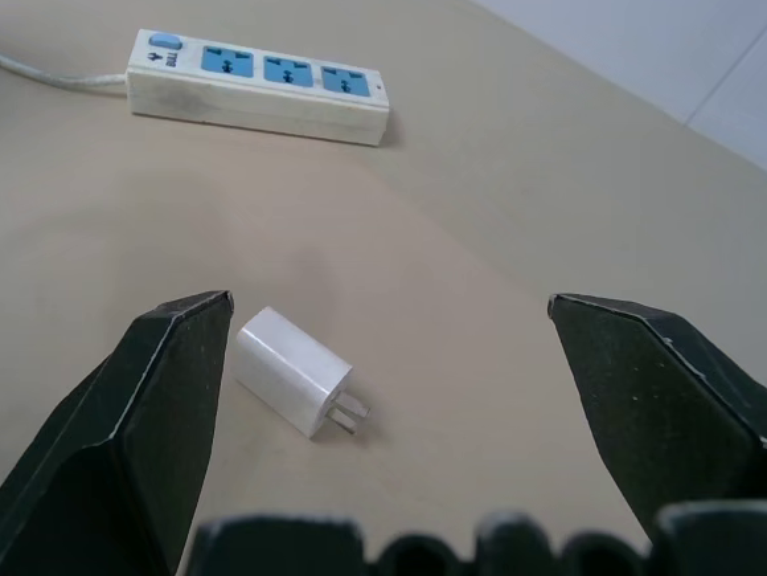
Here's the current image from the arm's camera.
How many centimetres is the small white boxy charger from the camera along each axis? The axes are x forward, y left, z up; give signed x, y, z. 20.8, 2.5, -4.5
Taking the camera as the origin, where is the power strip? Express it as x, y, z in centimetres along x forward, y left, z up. 32.7, 10.5, 11.2
